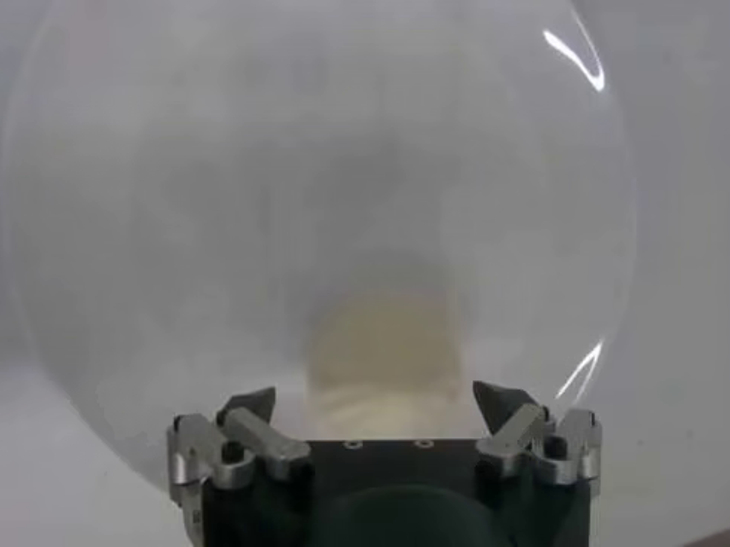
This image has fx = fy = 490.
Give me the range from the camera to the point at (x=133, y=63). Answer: About 0.217 m.
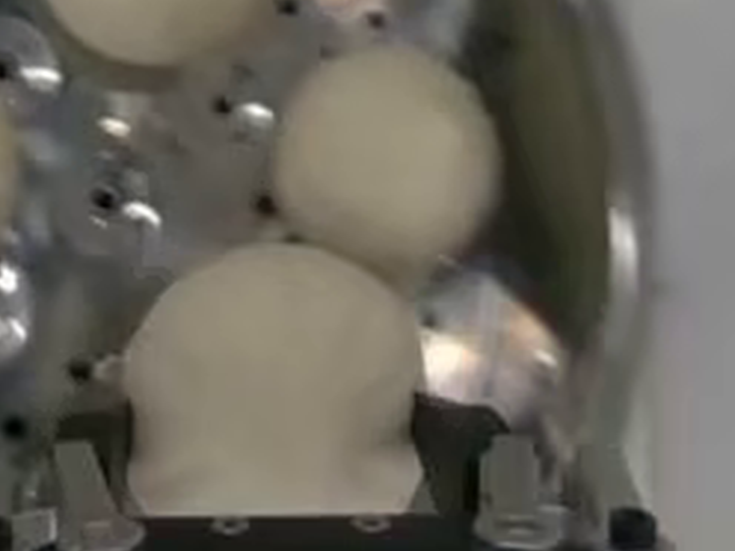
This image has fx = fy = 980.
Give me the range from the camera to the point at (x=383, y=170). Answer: About 0.298 m.
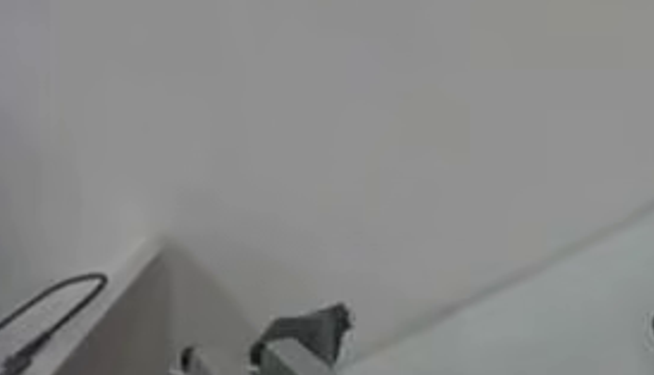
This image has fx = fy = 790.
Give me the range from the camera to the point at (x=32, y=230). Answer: About 0.807 m.
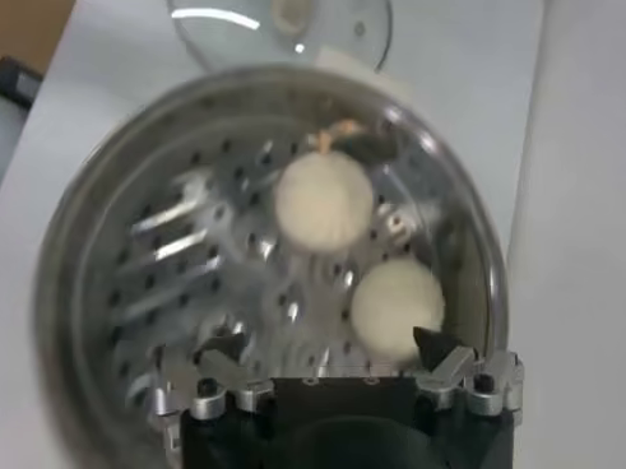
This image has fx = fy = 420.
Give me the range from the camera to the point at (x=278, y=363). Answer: About 0.312 m.
